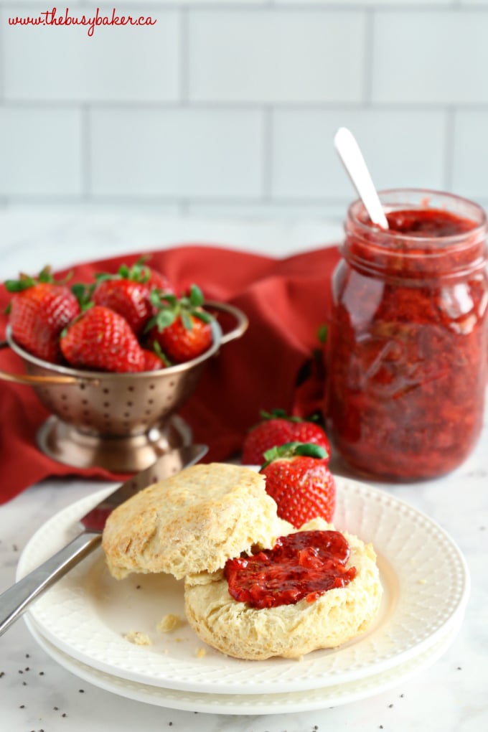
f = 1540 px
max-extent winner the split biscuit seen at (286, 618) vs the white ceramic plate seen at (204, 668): the white ceramic plate
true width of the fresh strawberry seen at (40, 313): 0.04 metres
